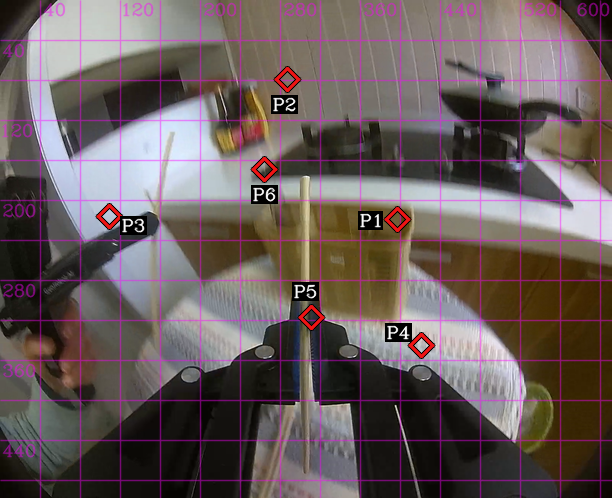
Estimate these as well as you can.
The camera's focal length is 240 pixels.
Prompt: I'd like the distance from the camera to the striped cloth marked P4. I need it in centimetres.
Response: 26.0 cm

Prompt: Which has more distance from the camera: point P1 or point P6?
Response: Point P6

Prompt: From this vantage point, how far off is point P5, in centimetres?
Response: 9.8 cm

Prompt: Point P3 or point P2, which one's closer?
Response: Point P3

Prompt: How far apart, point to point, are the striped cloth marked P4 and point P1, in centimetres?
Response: 16.5 cm

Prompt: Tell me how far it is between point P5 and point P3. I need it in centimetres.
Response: 66.7 cm

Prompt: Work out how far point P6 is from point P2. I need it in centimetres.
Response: 52.1 cm

